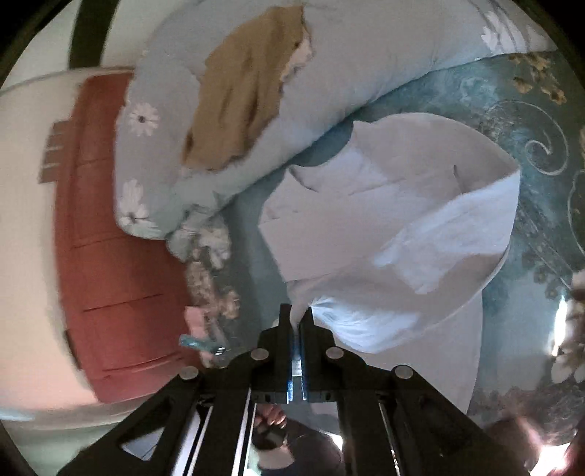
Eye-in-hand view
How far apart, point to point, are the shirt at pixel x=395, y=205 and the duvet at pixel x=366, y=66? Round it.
0.20 m
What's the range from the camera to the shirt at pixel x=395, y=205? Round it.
0.27 m
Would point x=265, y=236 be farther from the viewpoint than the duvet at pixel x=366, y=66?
Yes
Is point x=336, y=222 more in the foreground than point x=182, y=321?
Yes
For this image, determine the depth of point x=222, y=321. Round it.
0.70 m
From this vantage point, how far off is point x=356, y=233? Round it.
0.32 m
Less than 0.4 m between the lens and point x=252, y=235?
No
